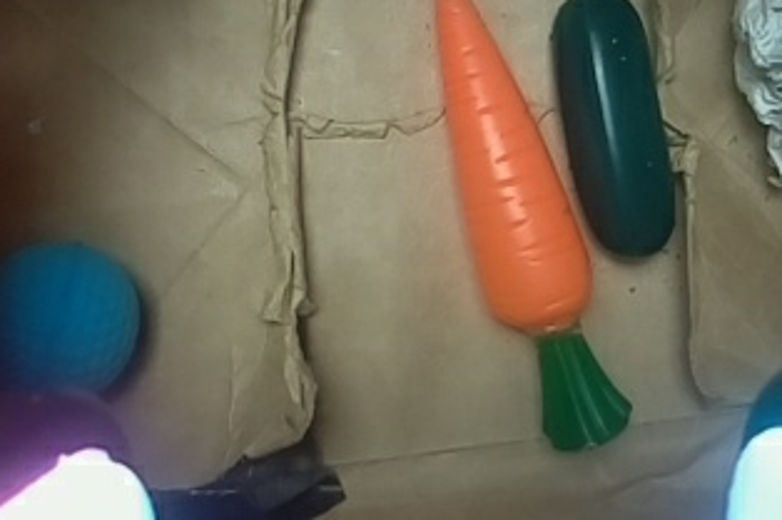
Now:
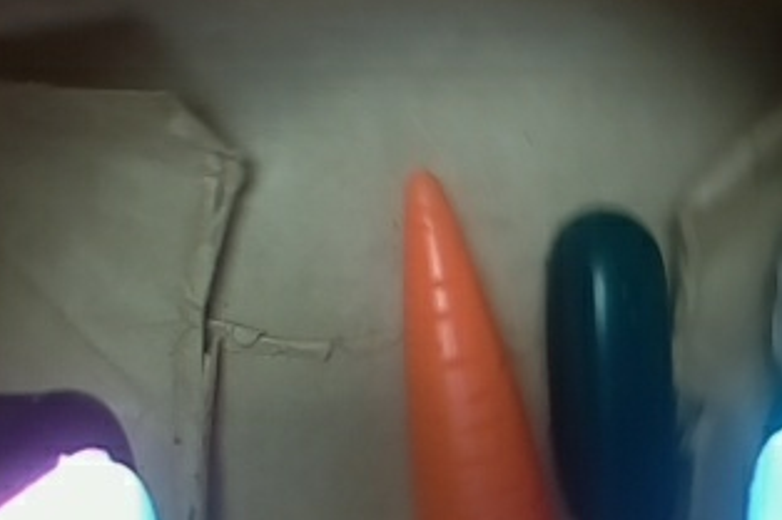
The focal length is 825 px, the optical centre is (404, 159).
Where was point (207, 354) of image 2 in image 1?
[290, 137]
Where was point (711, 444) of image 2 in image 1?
[698, 168]
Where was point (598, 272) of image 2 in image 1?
[594, 33]
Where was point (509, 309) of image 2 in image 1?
[527, 80]
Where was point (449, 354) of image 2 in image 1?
[484, 109]
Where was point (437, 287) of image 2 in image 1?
[468, 60]
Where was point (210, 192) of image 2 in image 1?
[281, 6]
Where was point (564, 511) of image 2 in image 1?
[587, 235]
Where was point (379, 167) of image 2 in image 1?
out of view
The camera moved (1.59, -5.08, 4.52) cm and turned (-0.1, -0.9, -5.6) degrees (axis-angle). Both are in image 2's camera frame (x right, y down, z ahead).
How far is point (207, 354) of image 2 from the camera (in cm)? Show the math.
Match in image 1: (290, 137)
Lens distortion: small
Corrected for the turn = (290, 137) rotated by (0.1, 0.9, 5.6) degrees = (306, 125)
Shift in y = 125 - 354 = -229 px
Pixels from centre = 125 - 159 = -34 px
Depth = (focal length * move down - pixels from centre * move ahead) / shift = (825 * (-5.08) - (-34) * 4.52) / (-229) = (-4191 - (-153.68)) / (-229) = -4037.32 / (-229) = 17.6 cm
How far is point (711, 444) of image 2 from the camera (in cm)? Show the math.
Match in image 1: (698, 168)
Lens distortion: small
Corrected for the turn = (698, 168) rotated by (0.1, 0.9, 5.6) degrees = (710, 196)
Shift in y = 196 - 444 = -248 px
Pixels from centre = 196 - 159 = 37 px
Depth = (focal length * move down - pixels from centre * move ahead) / shift = (825 * (-5.08) - 37 * 4.52) / (-248) = (-4191 - 167.24) / (-248) = -4358.24 / (-248) = 17.6 cm
